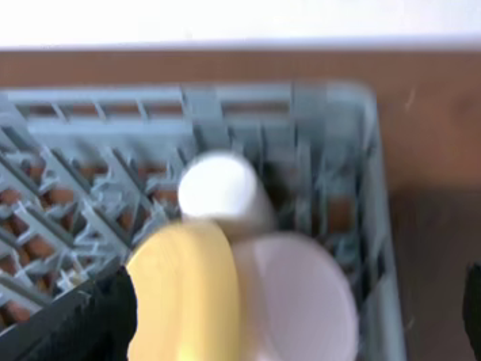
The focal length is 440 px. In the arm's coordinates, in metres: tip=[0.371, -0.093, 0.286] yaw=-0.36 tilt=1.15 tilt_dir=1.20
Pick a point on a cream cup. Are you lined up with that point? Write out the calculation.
Cream cup: pixel (222, 187)
Spot straight below the gripper: below the picture
Error right in the picture ≈ -0.044 m
Error up in the picture ≈ 0.134 m
Picture right, in the arm's axes = (cos(yaw), sin(yaw)) = (cos(-0.36), sin(-0.36)) = (0.936, -0.352)
Picture up, in the arm's axes = (-sin(yaw), cos(yaw)) = (0.352, 0.936)
Move = error right × picture right + error up × picture up = -0.044 × (0.936, -0.352) + 0.134 × (0.352, 0.936) = (0.006, 0.141) m
New position = tip + move = (0.371, -0.093) + (0.006, 0.141) = (0.377, 0.048) m
Distance to move = √(0.006² + 0.141²) = 0.141 m
Lined up (within 0.02 m)? 0.141 ≥ 0.02, so no
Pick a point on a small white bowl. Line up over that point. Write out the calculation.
Small white bowl: pixel (297, 300)
Spot straight below the gripper: below the picture
Error right in the picture ≈ 0.010 m
Error up in the picture ≈ 0.061 m
Picture right, in the arm's axes = (cos(yaw), sin(yaw)) = (cos(-0.36), sin(-0.36)) = (0.936, -0.352)
Picture up, in the arm's axes = (-sin(yaw), cos(yaw)) = (0.352, 0.936)
Move = error right × picture right + error up × picture up = 0.010 × (0.936, -0.352) + 0.061 × (0.352, 0.936) = (0.031, 0.054) m
New position = tip + move = (0.371, -0.093) + (0.031, 0.054) = (0.402, -0.039) m
Distance to move = √(0.031² + 0.054²) = 0.062 m
Lined up before the move (within 0.02 m)? 0.062 ≥ 0.02, so no
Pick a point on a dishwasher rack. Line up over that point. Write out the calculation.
Dishwasher rack: pixel (263, 101)
Spot straight below the gripper: below the picture
Error right in the picture ≈ -0.019 m
Error up in the picture ≈ 0.230 m
Picture right, in the arm's axes = (cos(yaw), sin(yaw)) = (cos(-0.36), sin(-0.36)) = (0.936, -0.352)
Picture up, in the arm's axes = (-sin(yaw), cos(yaw)) = (0.352, 0.936)
Move = error right × picture right + error up × picture up = -0.019 × (0.936, -0.352) + 0.230 × (0.352, 0.936) = (0.063, 0.222) m
New position = tip + move = (0.371, -0.093) + (0.063, 0.222) = (0.434, 0.129) m
Distance to move = √(0.063² + 0.222²) = 0.231 m
Lined up before the move (within 0.02 m)? 0.231 ≥ 0.02, so no
